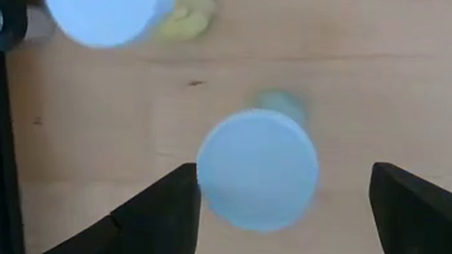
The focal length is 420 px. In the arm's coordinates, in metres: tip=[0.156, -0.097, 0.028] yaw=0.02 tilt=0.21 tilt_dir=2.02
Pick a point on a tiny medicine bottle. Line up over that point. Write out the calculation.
Tiny medicine bottle: pixel (257, 168)
Going straight down, the gripper lands at: (280, 183)
Offset right in the image ≈ -0.005 m
Offset up in the image ≈ 0.010 m
Image right, in the arm's axes = (cos(yaw), sin(yaw)) = (cos(0.02), sin(0.02)) = (1.000, 0.020)
Image up, in the arm's axes = (-sin(yaw), cos(yaw)) = (-0.020, 1.000)
Move = offset right × image right + offset up × image up = -0.005 × (1.000, 0.020) + 0.010 × (-0.020, 1.000) = (-0.005, 0.010) m
Goal = tip + move = (0.156, -0.097) + (-0.005, 0.010) = (0.151, -0.087) m
Distance to move = √((-0.005)² + 0.010²) = 0.011 m
Already lined up (within 0.02 m)? 0.011 < 0.02, so yes
